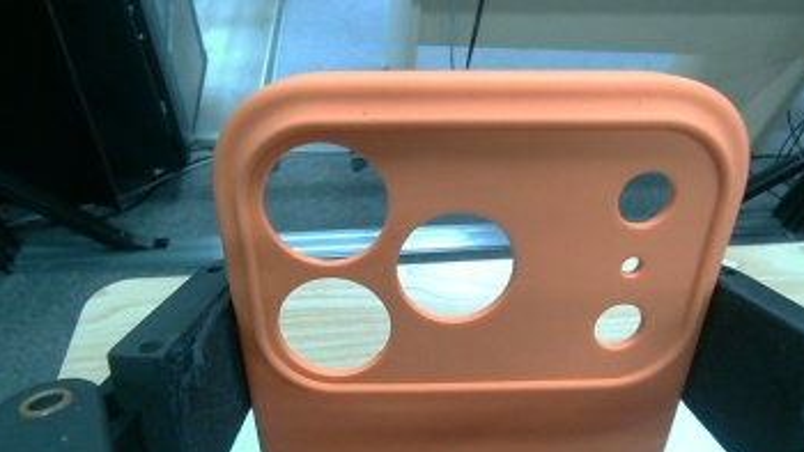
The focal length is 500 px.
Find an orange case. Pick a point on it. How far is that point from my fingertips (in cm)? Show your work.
Where the fingertips would meet: pixel (453, 284), depth ≈ 11.2 cm
Orange case: pixel (478, 443), depth ≈ 9.0 cm
Ahead = object depth - fingertip depth = 9.0 - 11.2 = -2.2 cm
Right of the fingertips ≈ 0.3 cm
Down from the fingertips ≈ 2.8 cm
Straight-line distance = √(ahead² + right² + down²) = √((-2.2)² + 0.3² + 2.8²) = 3.6 cm
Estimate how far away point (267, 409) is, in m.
0.087
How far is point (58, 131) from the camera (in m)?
0.997
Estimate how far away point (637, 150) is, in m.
0.068
